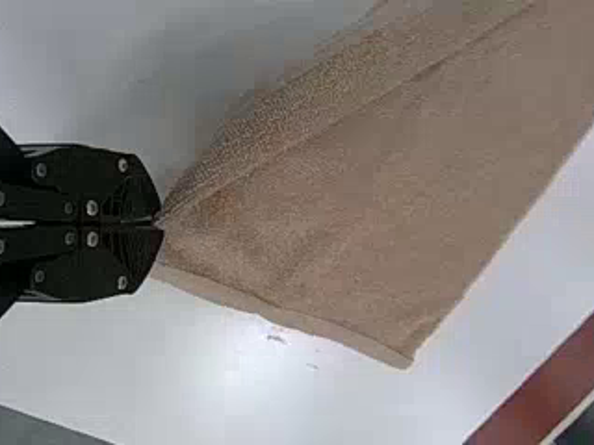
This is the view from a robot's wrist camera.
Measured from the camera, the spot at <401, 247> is 32.9 centimetres away.
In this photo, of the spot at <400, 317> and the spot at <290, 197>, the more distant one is the spot at <400, 317>.
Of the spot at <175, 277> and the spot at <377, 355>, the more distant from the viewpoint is the spot at <377, 355>.
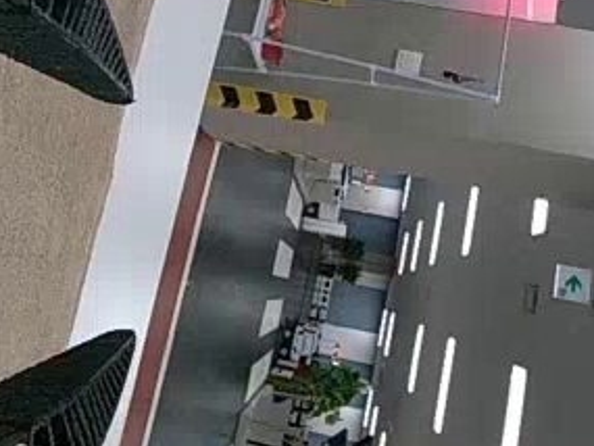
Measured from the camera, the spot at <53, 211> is 38.6 centimetres away.
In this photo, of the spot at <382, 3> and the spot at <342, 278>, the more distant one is the spot at <342, 278>.
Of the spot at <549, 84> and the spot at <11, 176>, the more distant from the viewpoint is the spot at <549, 84>.
